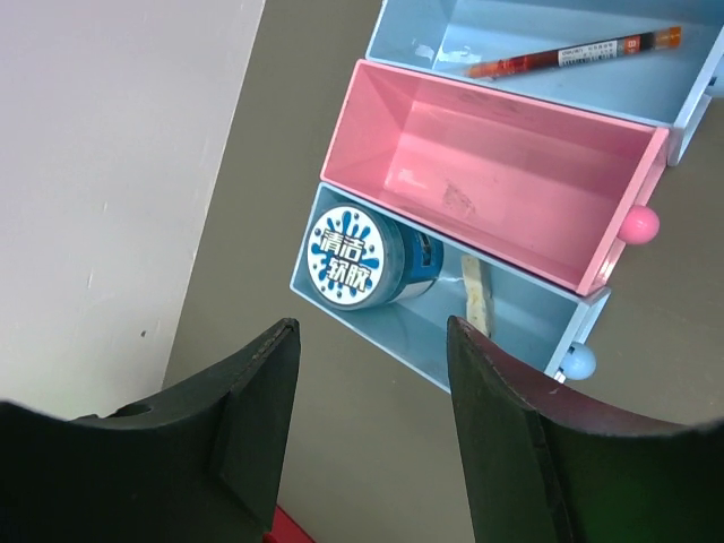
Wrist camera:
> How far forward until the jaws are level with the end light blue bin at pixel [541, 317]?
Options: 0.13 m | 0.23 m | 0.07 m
0.07 m
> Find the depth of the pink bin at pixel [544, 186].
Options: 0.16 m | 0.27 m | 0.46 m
0.27 m
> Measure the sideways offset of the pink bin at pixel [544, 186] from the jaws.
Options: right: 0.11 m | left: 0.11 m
right: 0.11 m
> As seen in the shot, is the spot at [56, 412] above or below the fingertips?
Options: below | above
below
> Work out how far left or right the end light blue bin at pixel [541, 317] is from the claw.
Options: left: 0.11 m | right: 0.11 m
right: 0.11 m
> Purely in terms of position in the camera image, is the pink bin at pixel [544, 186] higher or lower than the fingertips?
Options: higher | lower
higher
